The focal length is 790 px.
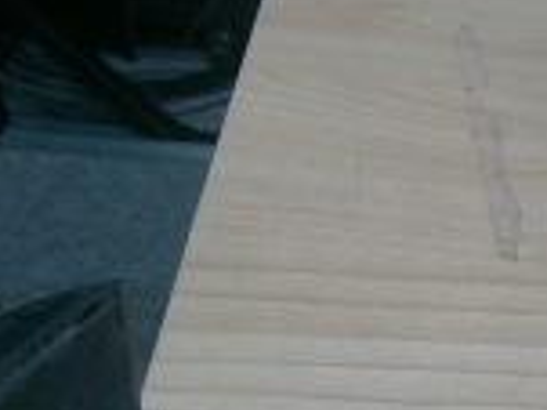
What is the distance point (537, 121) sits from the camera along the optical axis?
25.0cm

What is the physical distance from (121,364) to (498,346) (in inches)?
4.09

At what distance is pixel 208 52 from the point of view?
4.926 ft

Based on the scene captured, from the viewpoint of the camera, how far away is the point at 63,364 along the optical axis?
0.260ft

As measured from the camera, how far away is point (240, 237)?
0.202 metres

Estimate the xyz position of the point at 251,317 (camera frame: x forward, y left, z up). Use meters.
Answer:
(0.179, 0.004, -0.025)

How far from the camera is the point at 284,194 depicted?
0.217 metres

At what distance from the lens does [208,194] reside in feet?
0.713

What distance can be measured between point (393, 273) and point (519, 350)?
0.122ft

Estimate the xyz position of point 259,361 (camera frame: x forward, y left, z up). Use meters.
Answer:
(0.168, 0.003, -0.033)

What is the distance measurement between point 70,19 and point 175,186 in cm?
39.0

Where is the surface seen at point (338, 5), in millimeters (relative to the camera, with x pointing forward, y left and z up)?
(322, -27, 78)

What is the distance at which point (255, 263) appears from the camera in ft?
0.636

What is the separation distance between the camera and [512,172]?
225 millimetres

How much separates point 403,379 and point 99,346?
0.091 m

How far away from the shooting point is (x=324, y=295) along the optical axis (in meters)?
0.184

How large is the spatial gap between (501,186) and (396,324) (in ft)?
0.215
